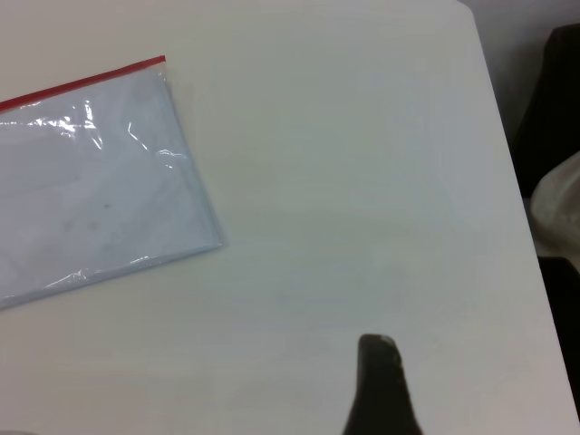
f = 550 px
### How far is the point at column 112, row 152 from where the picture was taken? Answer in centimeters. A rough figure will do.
~56 cm

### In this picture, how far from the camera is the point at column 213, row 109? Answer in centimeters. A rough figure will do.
~61 cm

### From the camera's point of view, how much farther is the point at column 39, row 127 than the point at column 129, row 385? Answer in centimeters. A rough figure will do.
~13 cm

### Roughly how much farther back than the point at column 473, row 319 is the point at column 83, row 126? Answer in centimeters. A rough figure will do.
~8 cm

